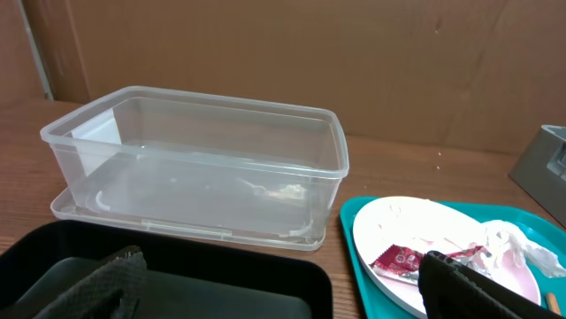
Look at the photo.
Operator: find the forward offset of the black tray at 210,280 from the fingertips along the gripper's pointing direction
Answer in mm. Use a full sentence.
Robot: Moving straight along its axis, the tool tip reaches the level of the black tray at 210,280 after 126 millimetres.
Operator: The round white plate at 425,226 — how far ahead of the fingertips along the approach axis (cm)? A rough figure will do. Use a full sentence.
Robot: For the fingertips to be even with the round white plate at 425,226, the arm must advance 22 centimetres.
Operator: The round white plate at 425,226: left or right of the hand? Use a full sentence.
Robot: The round white plate at 425,226 lies to the gripper's right.
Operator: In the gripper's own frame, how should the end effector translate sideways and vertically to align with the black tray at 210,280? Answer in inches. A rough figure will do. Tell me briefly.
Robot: It's 3 inches left and 6 inches down.
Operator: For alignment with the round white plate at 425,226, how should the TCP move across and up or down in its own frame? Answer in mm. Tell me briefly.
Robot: Go 183 millimetres right and 166 millimetres down.
